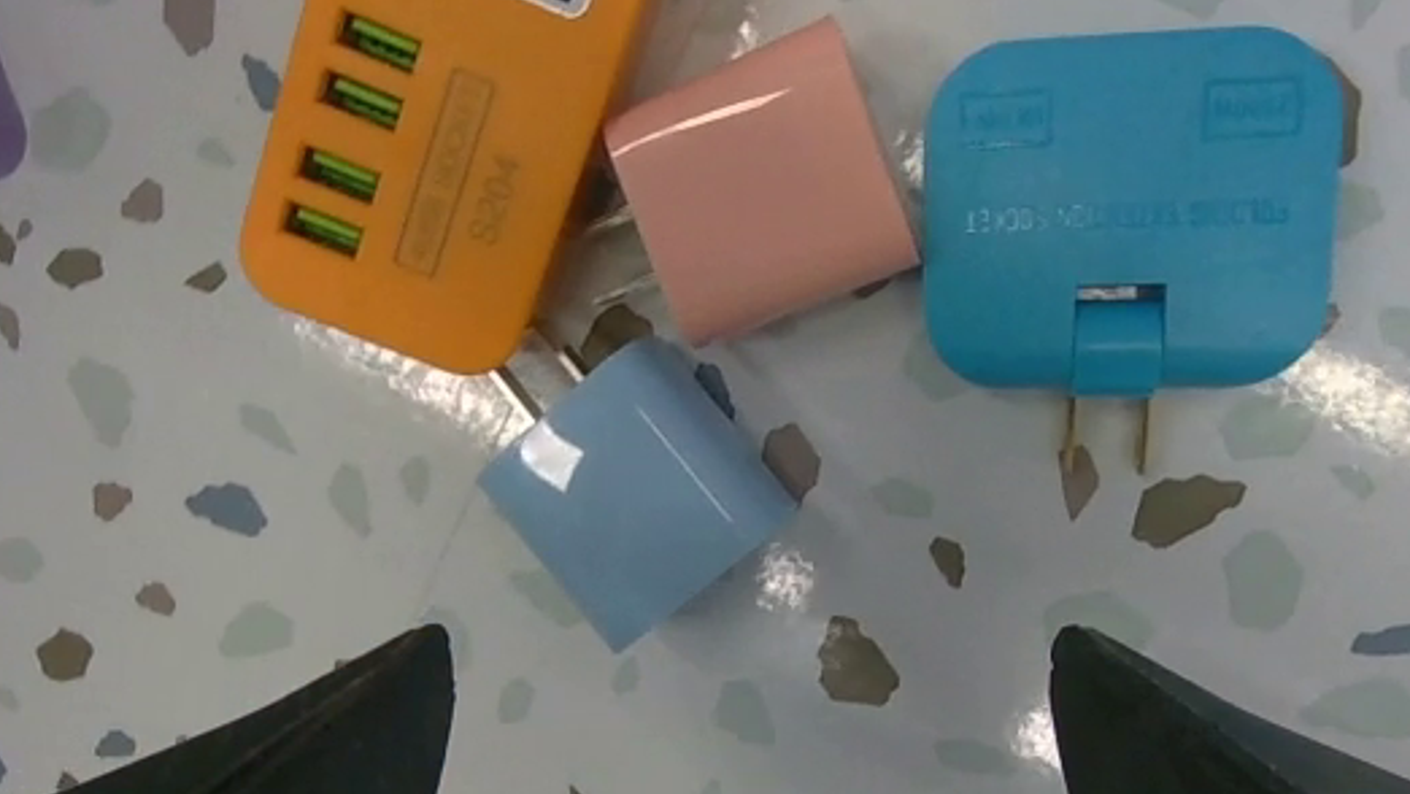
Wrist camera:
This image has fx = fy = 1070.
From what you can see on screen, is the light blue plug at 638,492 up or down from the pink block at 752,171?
down
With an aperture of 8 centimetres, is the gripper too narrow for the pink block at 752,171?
No.
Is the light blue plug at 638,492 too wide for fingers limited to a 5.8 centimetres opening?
No.
